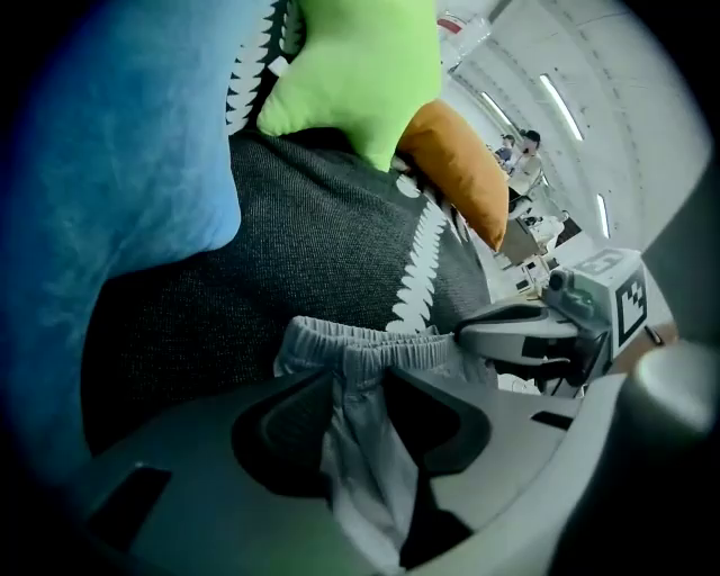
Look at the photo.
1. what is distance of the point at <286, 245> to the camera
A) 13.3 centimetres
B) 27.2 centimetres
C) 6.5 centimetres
A
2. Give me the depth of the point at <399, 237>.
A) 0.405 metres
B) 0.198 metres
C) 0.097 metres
B
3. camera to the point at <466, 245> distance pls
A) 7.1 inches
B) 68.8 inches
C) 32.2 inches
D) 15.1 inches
D
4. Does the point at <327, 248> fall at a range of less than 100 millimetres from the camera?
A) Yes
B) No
B
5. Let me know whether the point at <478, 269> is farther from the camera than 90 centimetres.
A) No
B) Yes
A
